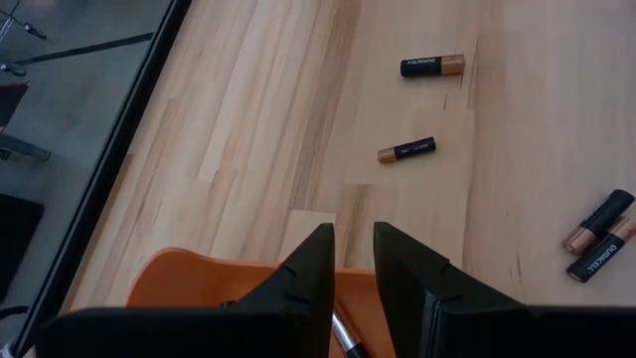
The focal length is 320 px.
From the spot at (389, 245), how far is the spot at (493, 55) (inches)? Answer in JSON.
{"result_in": 9.1}
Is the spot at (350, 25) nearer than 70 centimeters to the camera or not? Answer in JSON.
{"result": true}
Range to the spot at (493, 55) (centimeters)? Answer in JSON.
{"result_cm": 24.8}
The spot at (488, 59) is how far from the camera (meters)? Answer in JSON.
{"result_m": 0.249}
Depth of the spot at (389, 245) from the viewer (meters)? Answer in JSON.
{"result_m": 0.086}
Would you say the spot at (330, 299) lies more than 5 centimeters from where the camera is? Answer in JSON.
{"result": true}
